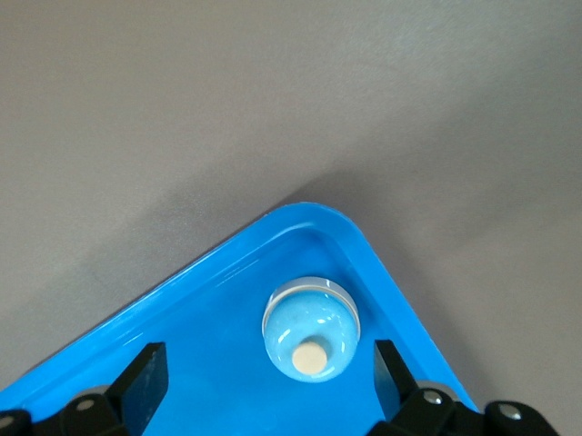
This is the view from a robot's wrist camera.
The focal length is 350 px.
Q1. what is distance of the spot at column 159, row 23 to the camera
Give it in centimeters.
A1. ~20.4 centimeters

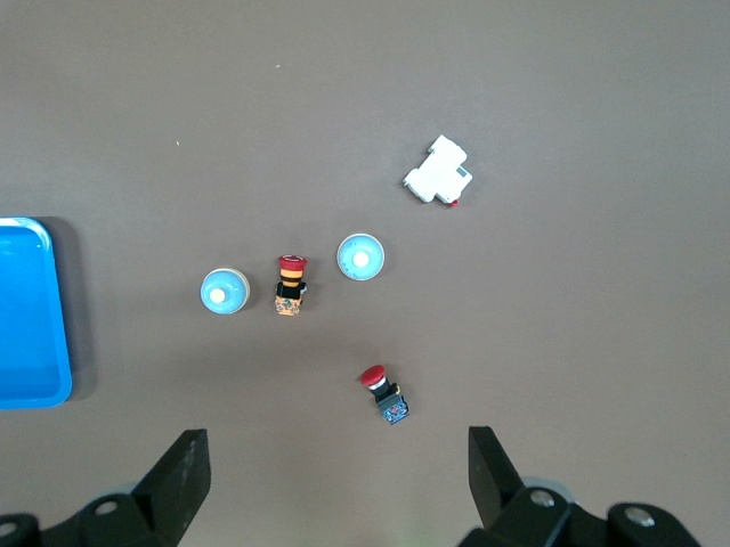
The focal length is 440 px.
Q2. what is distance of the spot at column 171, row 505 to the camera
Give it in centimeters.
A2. ~12.0 centimeters

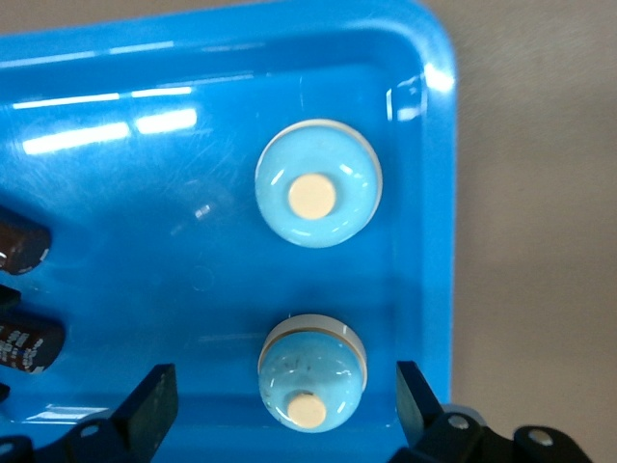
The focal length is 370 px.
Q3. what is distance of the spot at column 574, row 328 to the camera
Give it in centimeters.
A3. ~20.8 centimeters

